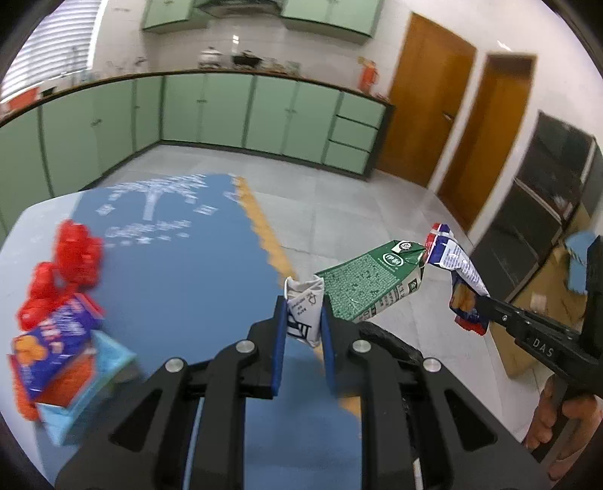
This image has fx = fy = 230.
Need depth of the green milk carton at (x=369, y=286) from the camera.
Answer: The green milk carton at (x=369, y=286) sits about 0.5 feet away.
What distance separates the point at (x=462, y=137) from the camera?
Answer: It's 6.4 feet away.
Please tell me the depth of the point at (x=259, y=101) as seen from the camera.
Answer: Looks like 5.4 feet.
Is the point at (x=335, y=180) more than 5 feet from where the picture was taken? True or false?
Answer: true
